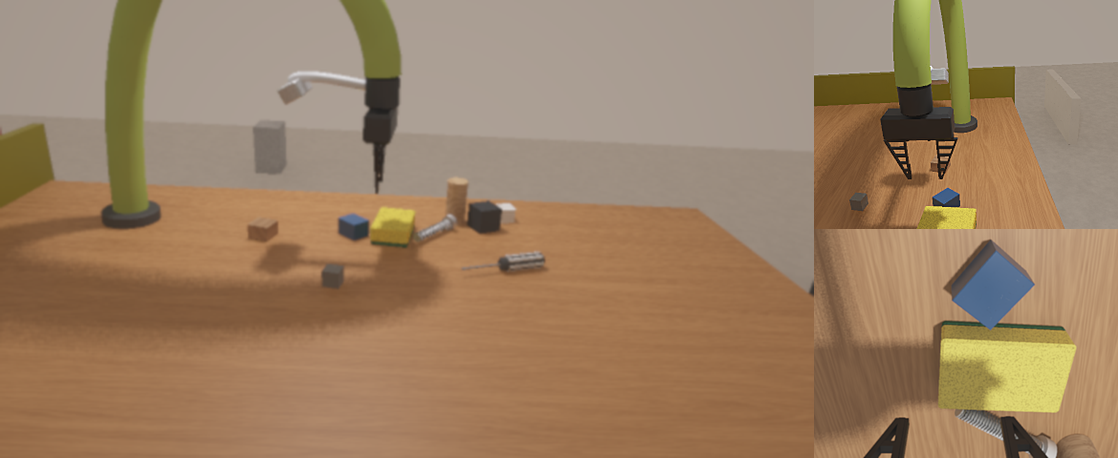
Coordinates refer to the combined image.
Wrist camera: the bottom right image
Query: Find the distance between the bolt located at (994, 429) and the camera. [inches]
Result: Approximately 10.9 inches
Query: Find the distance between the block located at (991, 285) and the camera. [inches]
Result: Approximately 8.0 inches
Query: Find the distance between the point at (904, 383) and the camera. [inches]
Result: Approximately 10.7 inches
